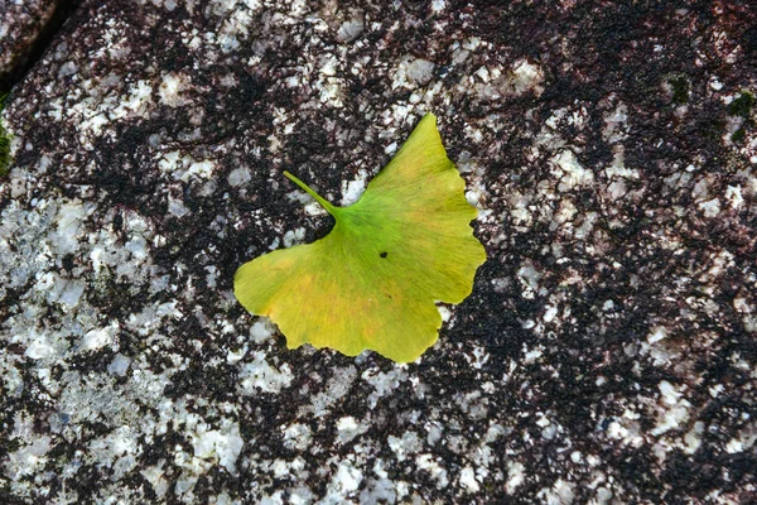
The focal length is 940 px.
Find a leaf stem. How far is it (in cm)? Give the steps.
Pixel: (312, 193)
Edge pixels: (284, 171), (333, 211)
Apparent size = √((333 - 284)² + (211 - 171)²) = 63 px
Physical size ≈ 1.4 cm
Depth = focal length · physical size / apparent size = 940 · 1.4 / 63 = 20.9 cm
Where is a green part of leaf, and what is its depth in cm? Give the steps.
Pixel: (376, 260)
Edge pixels: (285, 333), (464, 187)
Apparent size = √((464 - 285)² + (333 - 187)²) = 231 px
Physical size ≈ 5.2 cm
Depth = focal length · physical size / apparent size = 940 · 5.2 / 231 = 21.2 cm
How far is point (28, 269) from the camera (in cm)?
23.0
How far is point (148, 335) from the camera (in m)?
0.23
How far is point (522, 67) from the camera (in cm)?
22.7
